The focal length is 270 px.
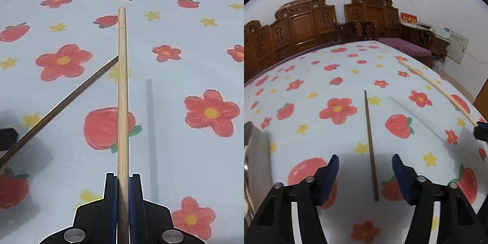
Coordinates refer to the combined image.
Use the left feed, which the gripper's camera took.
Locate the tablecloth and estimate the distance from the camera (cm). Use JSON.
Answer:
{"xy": [233, 67], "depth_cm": 28.9}

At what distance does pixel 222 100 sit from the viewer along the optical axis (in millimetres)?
258

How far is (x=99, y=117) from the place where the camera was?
0.26m

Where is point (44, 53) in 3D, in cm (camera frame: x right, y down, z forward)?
(-10.0, -8.7, 32.7)

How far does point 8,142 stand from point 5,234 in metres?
0.07

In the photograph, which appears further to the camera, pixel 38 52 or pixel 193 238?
pixel 38 52

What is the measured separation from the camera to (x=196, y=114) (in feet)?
0.82

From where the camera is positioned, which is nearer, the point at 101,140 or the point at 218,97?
the point at 101,140

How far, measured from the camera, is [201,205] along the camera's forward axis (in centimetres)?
19.3

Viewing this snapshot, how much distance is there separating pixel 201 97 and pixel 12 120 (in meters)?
0.19

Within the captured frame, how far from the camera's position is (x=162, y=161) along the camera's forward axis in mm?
221

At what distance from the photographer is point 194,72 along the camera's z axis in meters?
0.29

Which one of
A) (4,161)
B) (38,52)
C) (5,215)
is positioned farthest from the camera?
(38,52)

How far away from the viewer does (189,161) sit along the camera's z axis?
0.22 meters

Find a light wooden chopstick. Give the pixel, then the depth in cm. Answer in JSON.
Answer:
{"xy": [122, 93], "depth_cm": 15.3}

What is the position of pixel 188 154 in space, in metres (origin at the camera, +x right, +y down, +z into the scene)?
(0.057, 0.028, 0.223)

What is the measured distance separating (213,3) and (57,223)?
0.39m

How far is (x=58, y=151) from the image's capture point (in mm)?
234

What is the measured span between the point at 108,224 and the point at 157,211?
0.064 ft
